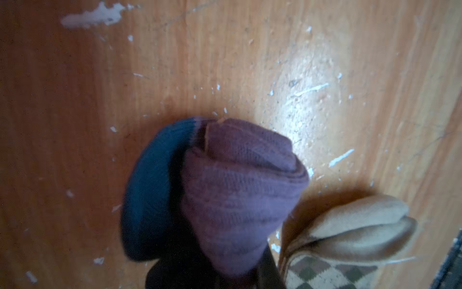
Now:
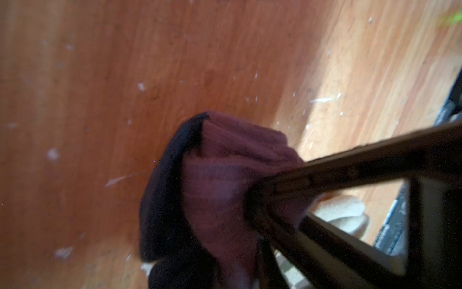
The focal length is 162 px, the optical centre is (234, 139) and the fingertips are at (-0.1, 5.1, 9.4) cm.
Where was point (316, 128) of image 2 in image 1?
[314, 123]
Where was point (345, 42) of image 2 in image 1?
[334, 4]
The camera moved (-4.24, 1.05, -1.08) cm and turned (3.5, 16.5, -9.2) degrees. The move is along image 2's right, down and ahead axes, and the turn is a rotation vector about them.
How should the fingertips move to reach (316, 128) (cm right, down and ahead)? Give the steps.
Match in image 1: (314, 123)
Lens distortion: small
With the camera's turn undone = (314, 123) rotated by (-3.5, -16.5, 9.2) degrees = (263, 142)
Parallax in x = 263 − 316 = -53 px
Pixels from centre = 263 − 234 = 29 px
Depth = (focal length × move right − pixels from centre × move ahead) / parallax = (162 × (-4.24) − 29 × (-1.08)) / (-53) = (-686.88 − (-31.32)) / (-53) = -655.56 / (-53) = 12.4 cm
Right of the camera = (x − centre x) × depth / focal length = (316 − 234) × 12.4 / 162 = 6.3 cm
Down from the camera = (y − centre y) × depth / focal length = (128 − 139) × 12.4 / 162 = -0.8 cm
Offset = (right, down, depth) − fingertips = (6.3, -0.8, 12.4) − (-0.1, 5.1, 9.4) = (6.4, -5.9, 3.0) cm
Between the fingers? no
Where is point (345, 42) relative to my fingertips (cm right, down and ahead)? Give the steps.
Match in image 1: (334, 4)
Lens distortion: small
With the camera's turn undone = (334, 4) rotated by (-3.5, -16.5, 9.2) degrees = (291, 47)
Parallax in x = 291 − 345 = -54 px
Pixels from centre = 291 − 234 = 57 px
Depth = (focal length × move right − pixels from centre × move ahead) / parallax = (162 × (-4.24) − 57 × (-1.08)) / (-54) = (-686.88 − (-61.56)) / (-54) = -625.32 / (-54) = 11.6 cm
Right of the camera ≈ 8.0 cm
Down from the camera ≈ -6.5 cm
Offset = (right, down, depth) − fingertips = (8.0, -6.5, 11.6) − (-0.1, 5.1, 9.4) = (8.1, -11.6, 2.2) cm
Between the fingers? no
